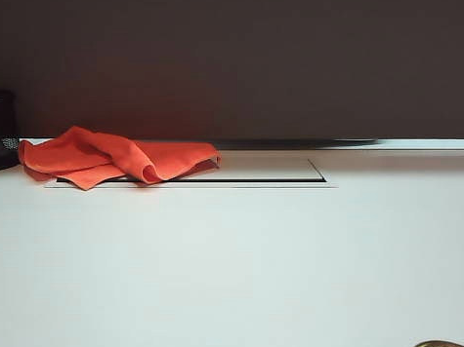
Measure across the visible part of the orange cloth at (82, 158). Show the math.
Real size ≈ 25.7 cm
Endpoints: (18, 150), (189, 172)
Size in pixels = sqrt((189 - 18)^2 + (172 - 150)^2) = 172 px
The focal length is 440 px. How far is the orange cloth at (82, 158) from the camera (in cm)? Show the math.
Distance from the camera = focal length * real size / size in pixels = 440 * 25.7 / 172 = 65.7 cm
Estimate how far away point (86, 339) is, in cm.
33.9
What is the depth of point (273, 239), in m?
0.477
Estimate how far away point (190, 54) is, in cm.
64.7
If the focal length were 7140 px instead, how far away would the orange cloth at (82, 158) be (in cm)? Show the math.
Distance from the camera = focal length * real size / size in pixels = 7140 * 25.7 / 172 = 1066.8 cm
